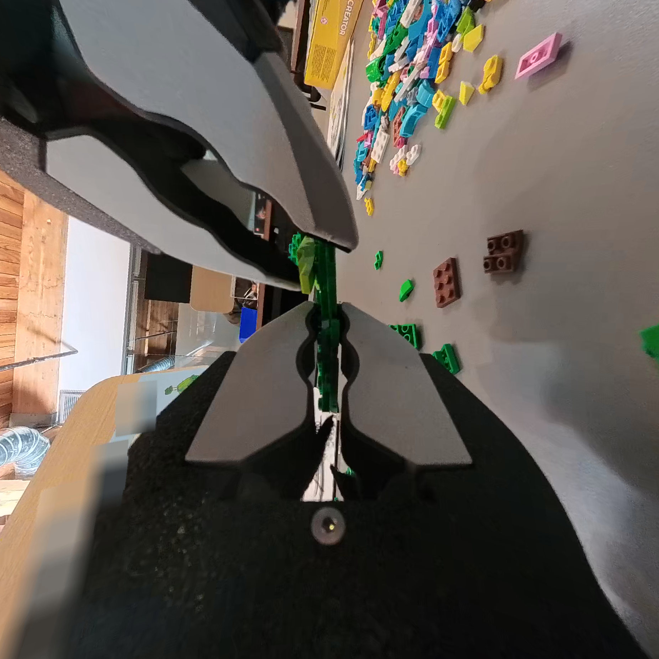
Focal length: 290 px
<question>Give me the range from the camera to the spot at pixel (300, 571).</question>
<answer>4.5 centimeters.</answer>
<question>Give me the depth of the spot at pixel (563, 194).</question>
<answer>10.4 centimeters.</answer>
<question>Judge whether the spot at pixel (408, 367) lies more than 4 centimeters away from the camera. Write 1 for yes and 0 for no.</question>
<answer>1</answer>
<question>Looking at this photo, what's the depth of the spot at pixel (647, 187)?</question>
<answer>8.2 centimeters.</answer>
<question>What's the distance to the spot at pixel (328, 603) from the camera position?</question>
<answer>4.2 centimeters.</answer>
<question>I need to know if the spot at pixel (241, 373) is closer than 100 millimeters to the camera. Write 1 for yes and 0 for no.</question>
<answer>1</answer>
